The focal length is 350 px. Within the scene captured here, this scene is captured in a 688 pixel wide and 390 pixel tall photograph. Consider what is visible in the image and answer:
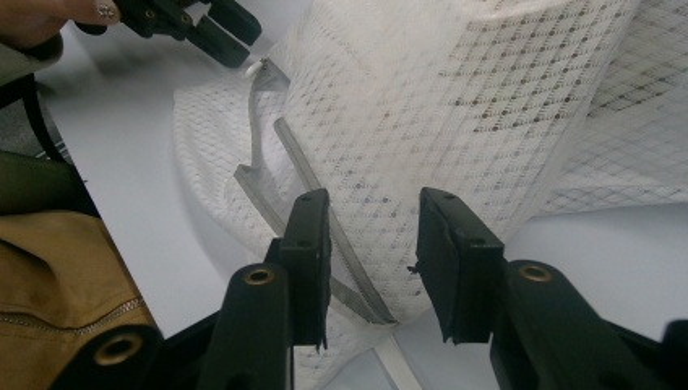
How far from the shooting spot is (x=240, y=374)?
0.157 feet

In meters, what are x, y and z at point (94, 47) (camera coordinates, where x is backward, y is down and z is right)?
(-0.340, -0.143, -0.242)

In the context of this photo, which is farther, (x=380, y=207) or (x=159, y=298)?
(x=159, y=298)

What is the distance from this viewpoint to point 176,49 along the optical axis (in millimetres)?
326

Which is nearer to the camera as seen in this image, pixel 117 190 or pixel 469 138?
pixel 469 138

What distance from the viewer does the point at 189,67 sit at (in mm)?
312

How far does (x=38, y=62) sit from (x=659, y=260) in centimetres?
43.8

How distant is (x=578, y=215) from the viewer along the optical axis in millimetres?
205

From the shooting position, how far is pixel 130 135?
0.281m

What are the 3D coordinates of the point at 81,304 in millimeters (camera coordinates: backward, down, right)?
(-252, 79, -189)

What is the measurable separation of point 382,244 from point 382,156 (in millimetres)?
43

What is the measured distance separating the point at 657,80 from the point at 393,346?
0.173 m

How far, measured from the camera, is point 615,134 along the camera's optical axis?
175mm

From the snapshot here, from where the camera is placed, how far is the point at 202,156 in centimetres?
26.1

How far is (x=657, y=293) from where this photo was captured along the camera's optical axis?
0.597ft

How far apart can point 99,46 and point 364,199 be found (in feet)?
1.089

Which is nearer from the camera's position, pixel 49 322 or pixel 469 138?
pixel 469 138

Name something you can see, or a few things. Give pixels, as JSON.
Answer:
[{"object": "bag", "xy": [455, 106]}]
